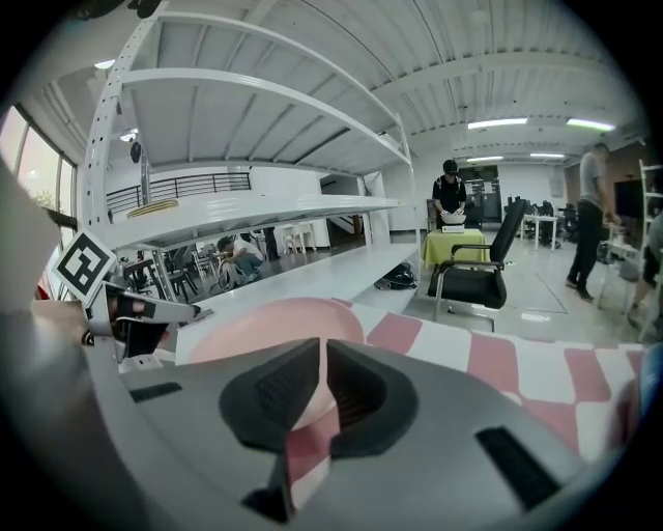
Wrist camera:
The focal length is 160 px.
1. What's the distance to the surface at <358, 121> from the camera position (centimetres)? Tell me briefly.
111.8 cm, roughly.
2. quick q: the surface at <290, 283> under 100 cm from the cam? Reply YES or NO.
YES.
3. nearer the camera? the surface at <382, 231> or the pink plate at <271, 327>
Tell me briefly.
The pink plate at <271, 327> is the nearer one.
